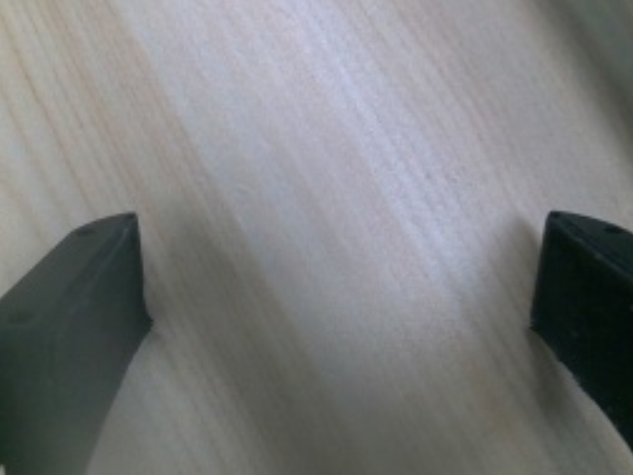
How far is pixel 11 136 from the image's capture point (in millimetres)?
108

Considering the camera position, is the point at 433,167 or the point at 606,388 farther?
the point at 433,167

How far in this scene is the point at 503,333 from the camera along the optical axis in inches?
4.24

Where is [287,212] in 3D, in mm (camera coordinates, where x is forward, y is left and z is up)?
(108, 6, 5)

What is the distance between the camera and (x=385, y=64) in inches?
4.36

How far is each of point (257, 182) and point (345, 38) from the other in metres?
0.035

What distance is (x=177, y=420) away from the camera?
0.343 ft

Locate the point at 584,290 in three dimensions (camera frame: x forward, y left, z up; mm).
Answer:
(81, -39, -8)

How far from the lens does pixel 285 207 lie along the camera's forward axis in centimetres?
10.8

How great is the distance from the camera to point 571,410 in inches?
4.23

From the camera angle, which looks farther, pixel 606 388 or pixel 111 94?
pixel 111 94

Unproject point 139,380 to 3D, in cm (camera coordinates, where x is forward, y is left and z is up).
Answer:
(10.5, 3.4, -2.8)

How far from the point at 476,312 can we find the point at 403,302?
1.4 cm

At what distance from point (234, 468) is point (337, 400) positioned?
0.023 m

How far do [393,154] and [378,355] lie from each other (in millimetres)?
40

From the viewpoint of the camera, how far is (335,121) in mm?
110

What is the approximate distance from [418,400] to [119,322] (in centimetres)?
5.8

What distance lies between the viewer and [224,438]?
10.5 cm

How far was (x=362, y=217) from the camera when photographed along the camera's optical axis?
0.109 m
